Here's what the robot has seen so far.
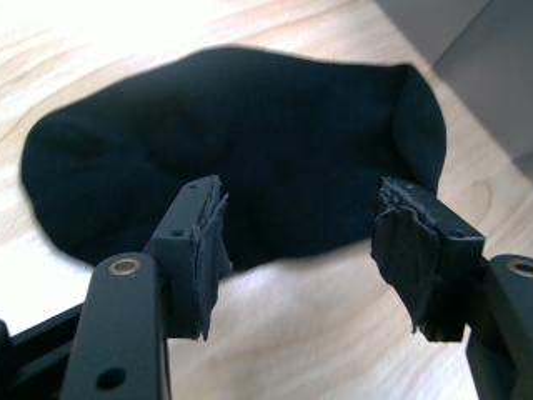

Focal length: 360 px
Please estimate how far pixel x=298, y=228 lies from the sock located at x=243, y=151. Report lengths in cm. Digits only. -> 3.9
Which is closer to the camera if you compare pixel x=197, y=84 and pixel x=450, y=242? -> pixel x=450, y=242
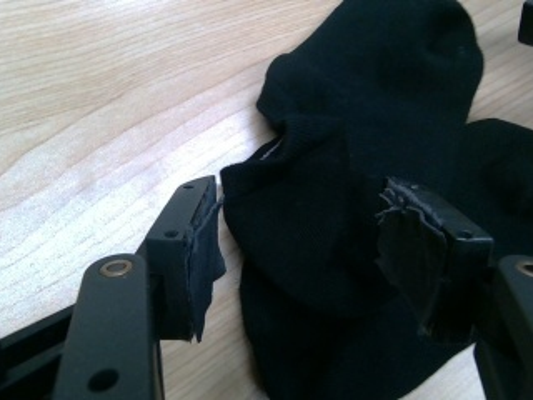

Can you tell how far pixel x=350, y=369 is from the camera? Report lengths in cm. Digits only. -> 11.4
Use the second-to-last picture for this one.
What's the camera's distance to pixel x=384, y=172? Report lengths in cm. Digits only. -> 15.5
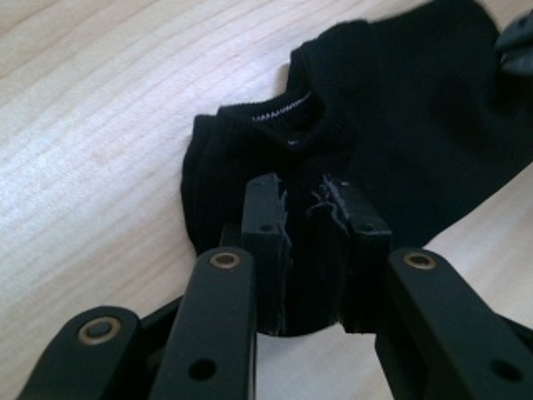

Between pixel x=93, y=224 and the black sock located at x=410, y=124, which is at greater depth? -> black sock located at x=410, y=124
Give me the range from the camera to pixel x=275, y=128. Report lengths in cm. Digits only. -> 10.5
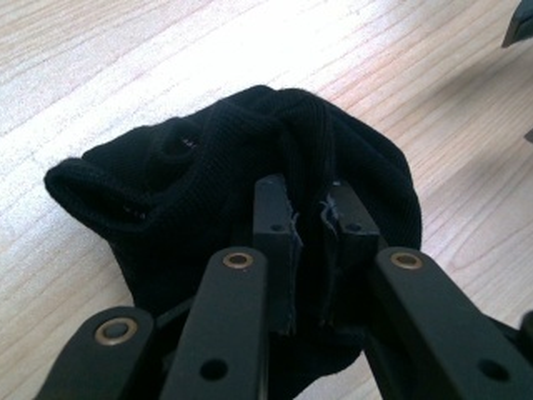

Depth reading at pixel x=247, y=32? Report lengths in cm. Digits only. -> 12.0
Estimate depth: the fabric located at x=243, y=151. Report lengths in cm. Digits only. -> 8.4
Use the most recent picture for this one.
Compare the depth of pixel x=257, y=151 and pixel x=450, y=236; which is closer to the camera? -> pixel x=257, y=151
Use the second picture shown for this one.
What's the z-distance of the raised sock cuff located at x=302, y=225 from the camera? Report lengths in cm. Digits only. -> 12.1
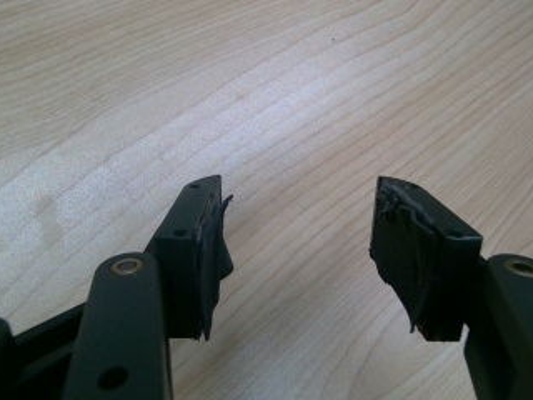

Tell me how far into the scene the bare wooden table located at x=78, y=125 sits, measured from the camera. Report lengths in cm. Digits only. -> 11.9
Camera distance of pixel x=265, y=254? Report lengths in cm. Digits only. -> 13.0
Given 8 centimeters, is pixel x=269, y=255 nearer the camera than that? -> no
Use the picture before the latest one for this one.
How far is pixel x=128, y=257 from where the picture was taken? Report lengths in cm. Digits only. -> 8.2
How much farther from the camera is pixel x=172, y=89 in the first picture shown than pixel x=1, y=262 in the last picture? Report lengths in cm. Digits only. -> 4.8
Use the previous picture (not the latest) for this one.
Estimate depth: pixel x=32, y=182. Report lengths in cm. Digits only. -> 10.1
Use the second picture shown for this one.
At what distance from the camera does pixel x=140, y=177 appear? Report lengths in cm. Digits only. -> 13.4
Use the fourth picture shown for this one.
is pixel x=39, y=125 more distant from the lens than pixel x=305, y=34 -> no
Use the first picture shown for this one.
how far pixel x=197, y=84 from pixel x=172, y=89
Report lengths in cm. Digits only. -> 1.1
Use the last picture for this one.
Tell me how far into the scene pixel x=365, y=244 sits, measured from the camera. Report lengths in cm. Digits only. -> 14.3
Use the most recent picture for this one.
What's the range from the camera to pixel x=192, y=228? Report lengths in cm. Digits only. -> 7.5
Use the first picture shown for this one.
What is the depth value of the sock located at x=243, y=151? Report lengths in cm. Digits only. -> 14.9
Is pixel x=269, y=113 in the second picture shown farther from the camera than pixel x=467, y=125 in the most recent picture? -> no
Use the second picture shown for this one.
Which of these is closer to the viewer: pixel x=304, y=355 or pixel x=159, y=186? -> pixel x=304, y=355
